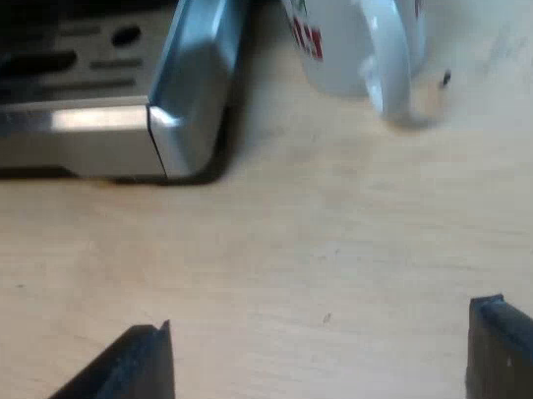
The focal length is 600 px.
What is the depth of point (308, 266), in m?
0.319
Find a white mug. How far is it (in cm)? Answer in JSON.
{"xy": [348, 28], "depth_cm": 32.5}
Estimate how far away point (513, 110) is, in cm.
34.6
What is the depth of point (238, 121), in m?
0.386
